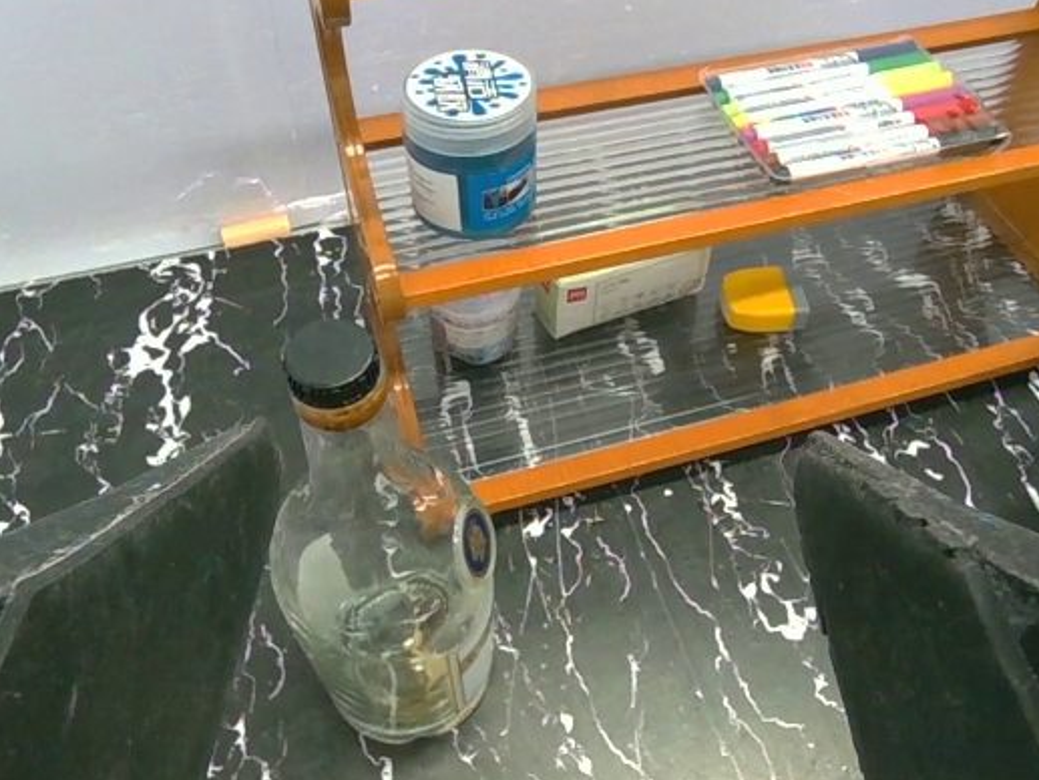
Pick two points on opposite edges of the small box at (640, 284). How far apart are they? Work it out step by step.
True size ~ 11.5 cm
Opposite edges: (537, 314), (705, 266)
Apparent size = sqrt((705 - 537)**2 + (314 - 266)**2) = 175 px
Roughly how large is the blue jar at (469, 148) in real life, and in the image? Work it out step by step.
True size ~ 8.8 cm
Opposite edges: (469, 51), (469, 236)
Apparent size = 236 - 51 = 185 px
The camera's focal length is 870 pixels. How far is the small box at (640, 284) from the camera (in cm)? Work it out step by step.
Depth = focal length * true size / apparent size = 870 * 11.5 / 175 = 57.2 cm
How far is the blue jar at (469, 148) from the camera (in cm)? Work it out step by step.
Depth = focal length * true size / apparent size = 870 * 8.8 / 185 = 41.4 cm
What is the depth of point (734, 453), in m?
0.54
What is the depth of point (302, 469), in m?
0.53
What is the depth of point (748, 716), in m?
0.44
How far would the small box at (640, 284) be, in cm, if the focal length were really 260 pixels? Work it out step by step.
Depth = focal length * true size / apparent size = 260 * 11.5 / 175 = 17.1 cm
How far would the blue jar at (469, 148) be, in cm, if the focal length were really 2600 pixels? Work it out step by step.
Depth = focal length * true size / apparent size = 2600 * 8.8 / 185 = 123.7 cm
